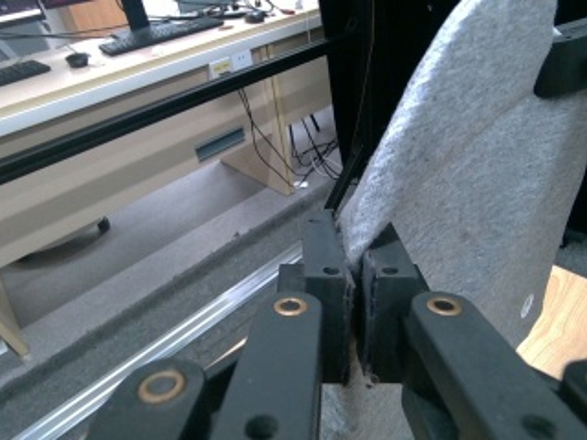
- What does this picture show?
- It shows a black two-fingered gripper at a piece of grey fabric, with a desk holding computer equipment in the background.
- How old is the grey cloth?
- The photo doesn't show how old the cloth is, so I can't tell.
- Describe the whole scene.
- A dark gripper with two fingers is in the foreground, with a piece of grey fabric hanging at its fingertips. Behind it are a black frame and a long light-coloured desk with keyboards and other items on top. Cables hang down below the desk to the grey floor.
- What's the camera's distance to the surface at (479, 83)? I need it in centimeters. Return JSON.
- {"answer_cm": 12.7}
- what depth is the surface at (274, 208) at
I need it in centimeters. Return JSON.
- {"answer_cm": 176.0}
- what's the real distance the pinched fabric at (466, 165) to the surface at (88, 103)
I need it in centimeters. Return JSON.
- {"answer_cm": 118.4}
